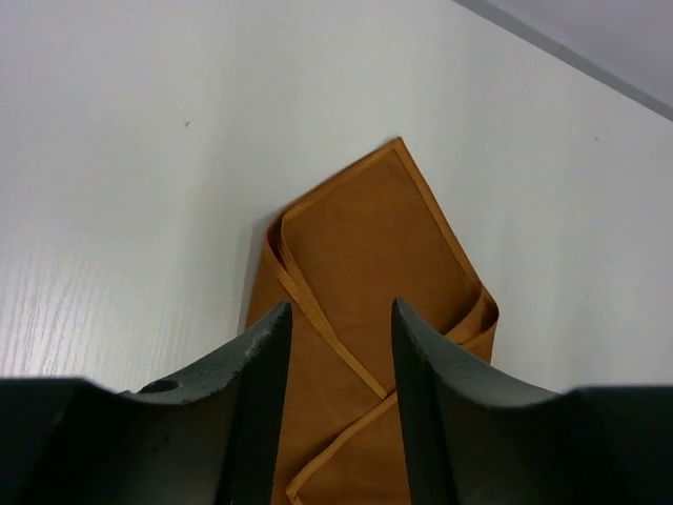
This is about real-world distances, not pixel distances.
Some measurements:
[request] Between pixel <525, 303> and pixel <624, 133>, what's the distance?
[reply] 29.8 centimetres.
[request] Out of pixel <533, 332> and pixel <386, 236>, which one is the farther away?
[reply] Pixel <533, 332>.
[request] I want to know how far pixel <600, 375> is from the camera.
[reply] 51.8 centimetres.
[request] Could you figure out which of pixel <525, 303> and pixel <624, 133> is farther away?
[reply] Pixel <624, 133>.
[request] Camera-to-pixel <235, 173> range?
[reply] 32.0 centimetres.
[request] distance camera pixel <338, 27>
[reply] 36.5 centimetres.
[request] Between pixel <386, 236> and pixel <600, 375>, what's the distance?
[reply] 36.3 centimetres.
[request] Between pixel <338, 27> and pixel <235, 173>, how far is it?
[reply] 16.6 centimetres.
